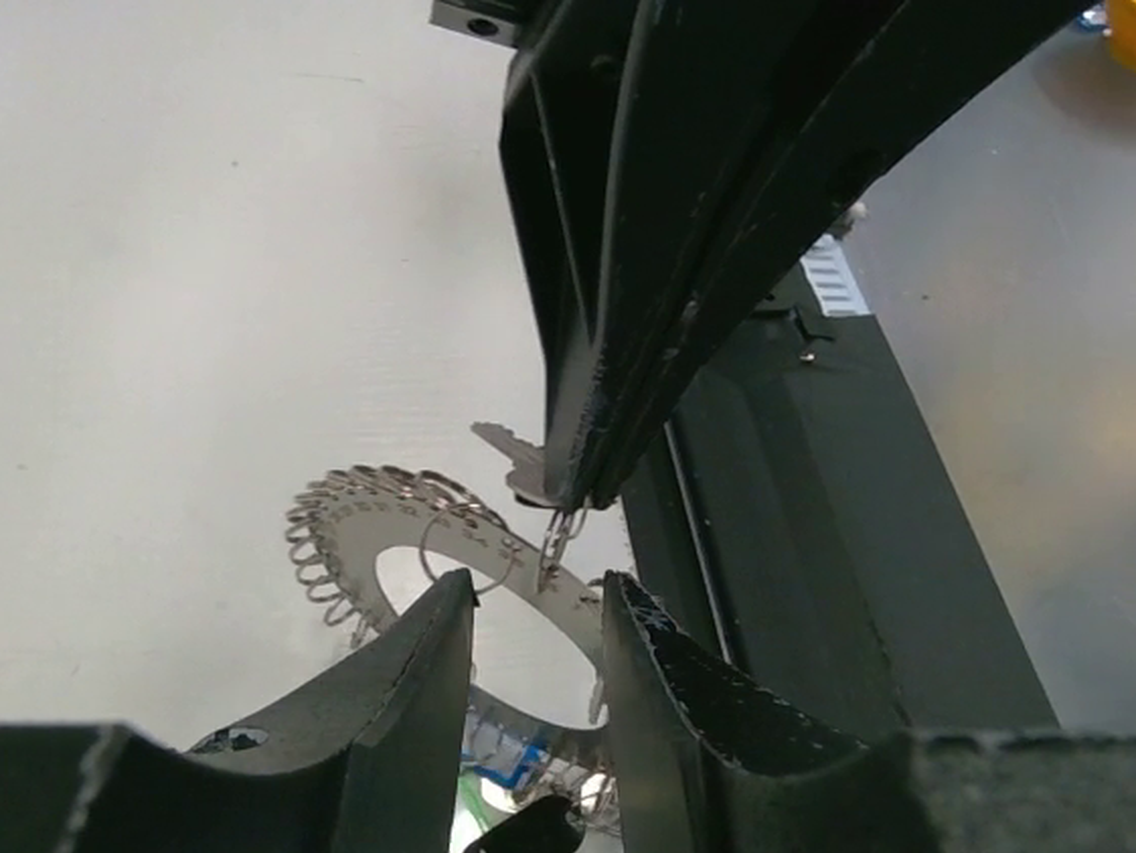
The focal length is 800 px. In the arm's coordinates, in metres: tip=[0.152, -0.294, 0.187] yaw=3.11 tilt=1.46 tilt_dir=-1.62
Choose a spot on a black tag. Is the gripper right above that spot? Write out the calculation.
Black tag: pixel (531, 841)
Where the gripper would land: (481, 797)
Offset right in the image ≈ 0.018 m
Offset up in the image ≈ -0.016 m
Image right, in the arm's axes = (cos(yaw), sin(yaw)) = (cos(3.11), sin(3.11)) = (-1.000, 0.032)
Image up, in the arm's axes = (-sin(yaw), cos(yaw)) = (-0.032, -1.000)
Move = offset right × image right + offset up × image up = 0.018 × (-1.000, 0.032) + (-0.016) × (-0.032, -1.000) = (-0.017, 0.017) m
New position = tip + move = (0.152, -0.294) + (-0.017, 0.017) = (0.135, -0.277) m
Distance to move = √((-0.017)² + 0.017²) = 0.024 m
Lined up (within 0.02 m)? 0.024 ≥ 0.02, so no
